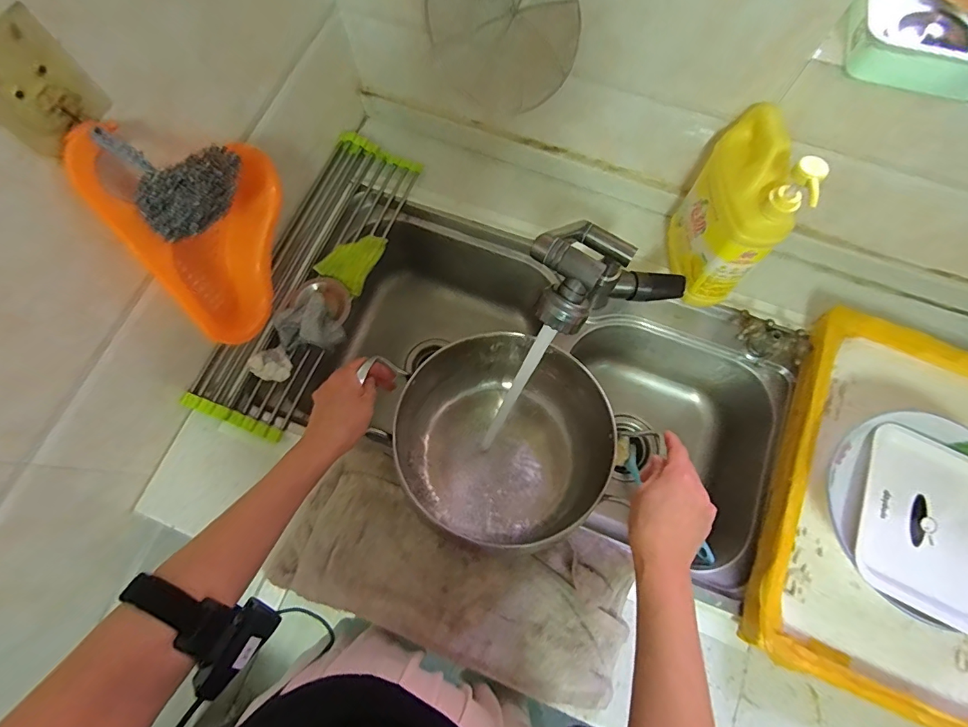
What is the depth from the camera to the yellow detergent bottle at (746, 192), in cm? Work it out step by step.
Edge pixels: (682, 300), (823, 159)
True span parallel to the image plane ≈ 23.8 cm
Span in the image = √((823 - 682)² + (300 - 159)²) = 199 px
Focal length ≈ 460 px
Distance from the camera = focal length × true span / span in the image = 460 × 23.8 / 199 = 55.0 cm
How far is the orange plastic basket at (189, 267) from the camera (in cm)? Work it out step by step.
Edge pixels: (77, 124), (263, 327)
True span parallel to the image plane ≈ 29.2 cm
Span in the image = √((263 - 77)² + (327 - 124)²) = 275 px
Distance from the camera = focal length × true span / span in the image = 460 × 29.2 / 275 = 48.8 cm
